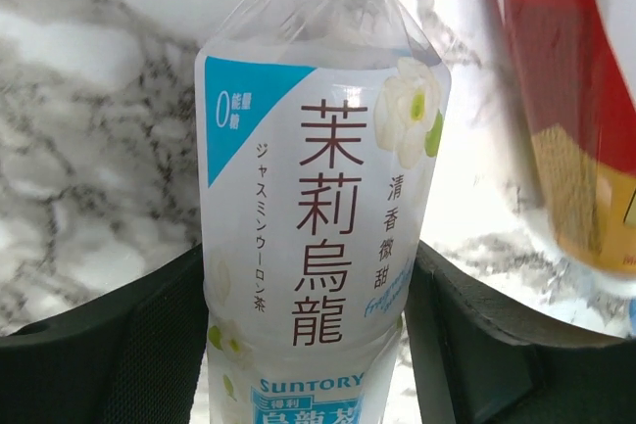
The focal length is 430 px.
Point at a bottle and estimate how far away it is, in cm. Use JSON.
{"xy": [321, 70], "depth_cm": 7.9}
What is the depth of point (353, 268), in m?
0.098
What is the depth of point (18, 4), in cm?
10.7
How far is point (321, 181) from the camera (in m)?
0.087
